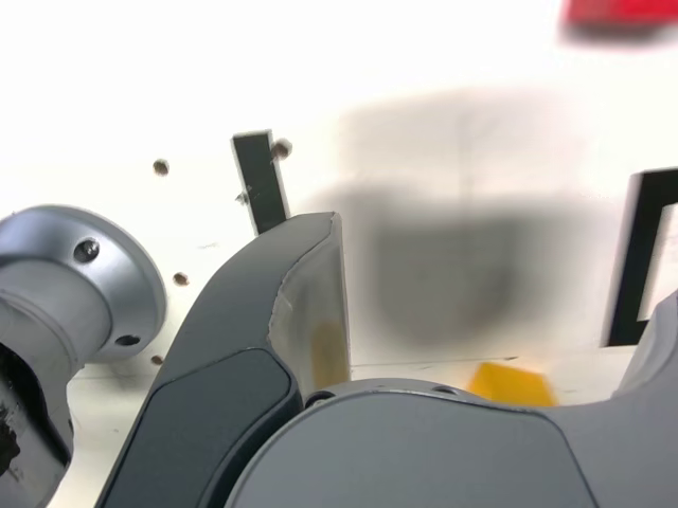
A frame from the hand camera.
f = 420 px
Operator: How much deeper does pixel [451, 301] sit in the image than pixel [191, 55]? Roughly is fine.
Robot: About 48 millimetres.
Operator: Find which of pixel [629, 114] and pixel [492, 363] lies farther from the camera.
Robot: Pixel [492, 363].
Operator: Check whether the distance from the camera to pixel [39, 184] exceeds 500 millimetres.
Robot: Nope.
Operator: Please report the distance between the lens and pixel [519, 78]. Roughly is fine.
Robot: About 180 millimetres.
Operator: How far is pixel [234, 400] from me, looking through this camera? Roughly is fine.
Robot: About 66 millimetres.
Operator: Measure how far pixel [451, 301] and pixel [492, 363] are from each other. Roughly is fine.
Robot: About 54 millimetres.
